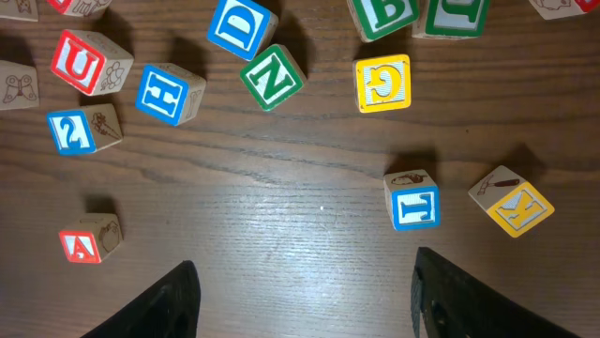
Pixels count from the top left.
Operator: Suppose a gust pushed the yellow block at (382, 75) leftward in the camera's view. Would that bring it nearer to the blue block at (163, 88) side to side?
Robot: Yes
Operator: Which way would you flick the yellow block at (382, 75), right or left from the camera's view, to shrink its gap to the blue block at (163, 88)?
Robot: Left
